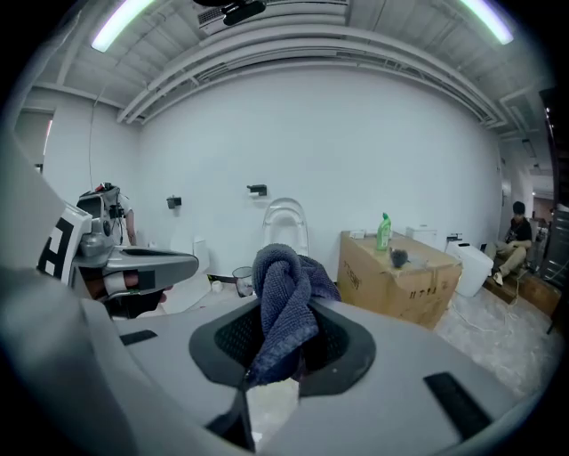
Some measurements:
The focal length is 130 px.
Give the depth of pixel (378, 142) relative to the camera.
A) 0.57m
B) 1.06m
C) 1.97m
D) 0.31m
B
What depth would a depth sensor at the camera report for pixel (319, 247)?
A) 1.33m
B) 4.95m
C) 2.57m
A
How far back from the lens is pixel (390, 197)?
A) 0.17m
B) 0.32m
C) 1.15m
D) 0.61m
C
What's the camera's distance to pixel (334, 249)?
A) 0.43m
B) 1.32m
C) 2.32m
D) 0.75m
B
